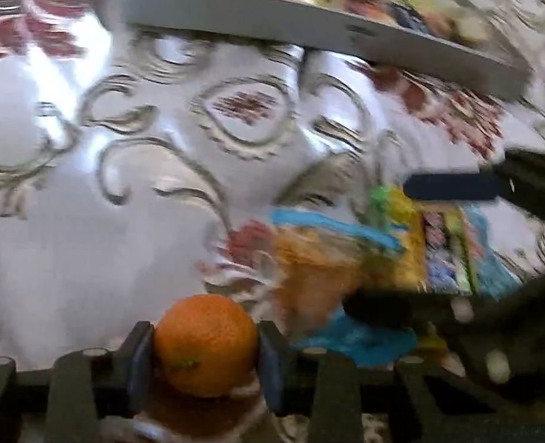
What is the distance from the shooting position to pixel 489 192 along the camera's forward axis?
0.699 feet

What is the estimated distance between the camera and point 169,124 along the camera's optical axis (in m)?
0.223

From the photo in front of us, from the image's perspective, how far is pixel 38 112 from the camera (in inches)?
7.54

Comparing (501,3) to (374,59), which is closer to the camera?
(374,59)

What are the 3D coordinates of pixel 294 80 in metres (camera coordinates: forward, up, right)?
(0.269, 0.087, 0.015)

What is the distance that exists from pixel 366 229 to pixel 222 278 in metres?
0.084

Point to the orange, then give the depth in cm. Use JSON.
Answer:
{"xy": [205, 344], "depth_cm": 13.1}

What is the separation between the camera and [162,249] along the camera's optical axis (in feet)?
0.622

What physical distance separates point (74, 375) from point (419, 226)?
0.203 m

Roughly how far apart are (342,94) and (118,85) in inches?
5.56

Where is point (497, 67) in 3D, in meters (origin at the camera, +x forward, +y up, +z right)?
(0.322, 0.126, 0.191)

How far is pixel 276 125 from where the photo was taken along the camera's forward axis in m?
0.232

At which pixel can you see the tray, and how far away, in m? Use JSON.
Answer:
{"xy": [296, 26], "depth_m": 0.285}

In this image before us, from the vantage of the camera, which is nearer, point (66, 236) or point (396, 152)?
point (66, 236)

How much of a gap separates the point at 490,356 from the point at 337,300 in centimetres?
8.7

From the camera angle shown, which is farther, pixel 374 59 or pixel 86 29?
pixel 374 59

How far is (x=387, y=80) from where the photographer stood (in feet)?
1.019

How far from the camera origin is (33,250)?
6.20 inches

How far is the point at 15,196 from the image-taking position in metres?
0.167
